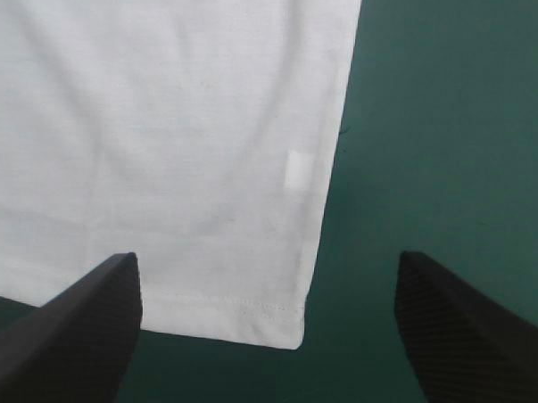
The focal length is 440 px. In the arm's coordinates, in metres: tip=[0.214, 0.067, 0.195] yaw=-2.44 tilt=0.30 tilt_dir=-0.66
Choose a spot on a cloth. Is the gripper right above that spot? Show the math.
Cloth: at (159, 112)
Going straight down, the gripper lands at: (275, 214)
Offset right in the image ≈ -0.063 m
Offset up in the image ≈ 0.054 m
Image right, in the arm's axes = (cos(yaw), sin(yaw)) = (cos(-2.44), sin(-2.44)) = (-0.764, -0.645)
Image up, in the arm's axes = (-sin(yaw), cos(yaw)) = (0.645, -0.764)
Move = offset right × image right + offset up × image up = -0.063 × (-0.764, -0.645) + 0.054 × (0.645, -0.764) = (0.083, -0.001) m
Target = tip + move = (0.214, 0.067) + (0.083, -0.001) = (0.297, 0.066) m
Length of the move = √(0.083² + (-0.001)²) = 0.083 m
Lined up (within 0.02 m)? 0.083 ≥ 0.02, so no
